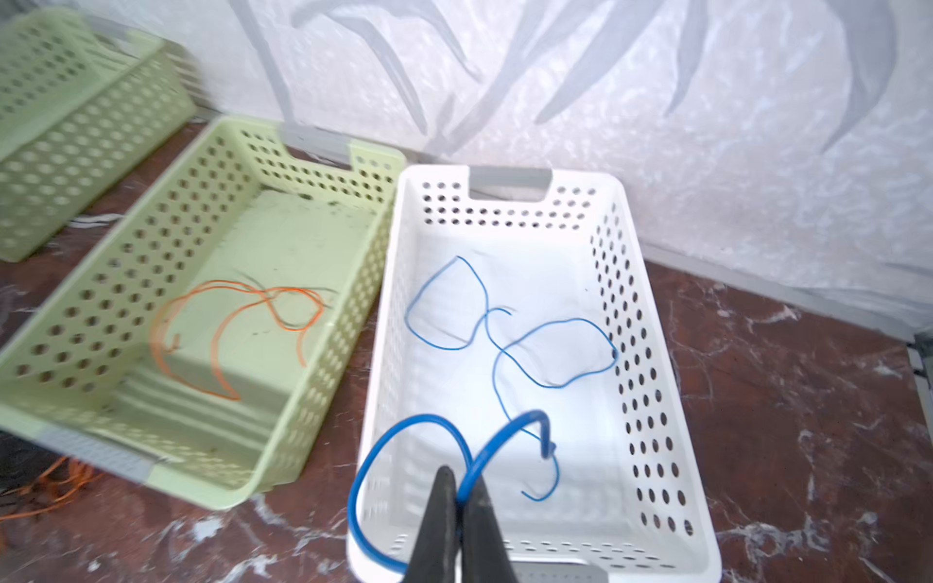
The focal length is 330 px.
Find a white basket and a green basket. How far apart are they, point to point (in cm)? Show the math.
White basket: at (552, 251), depth ~ 36.6 cm
Green basket: at (248, 213), depth ~ 38.8 cm
Gap in the image plane ~ 35.6 cm
Depth gap = 38.8 - 36.6 = 2.2 cm
Distance = sqrt(gap in the image plane**2 + depth gap**2) = sqrt(35.6**2 + 2.2**2) = 35.7 cm
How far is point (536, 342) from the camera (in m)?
0.322
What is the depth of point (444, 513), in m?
0.073
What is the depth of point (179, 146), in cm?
44.1
